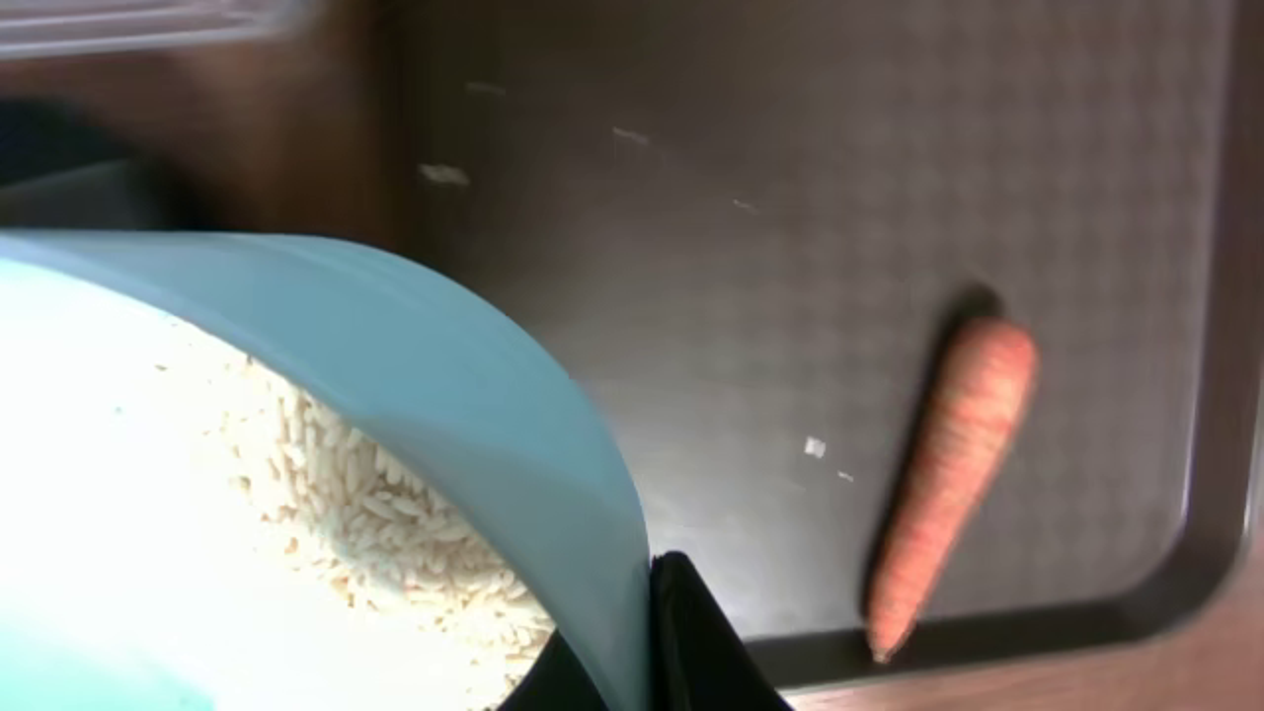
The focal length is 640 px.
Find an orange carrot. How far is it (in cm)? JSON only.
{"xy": [984, 382], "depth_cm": 20.2}
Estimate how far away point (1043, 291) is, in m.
0.227
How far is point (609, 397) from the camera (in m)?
0.221
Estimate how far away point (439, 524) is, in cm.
10.1
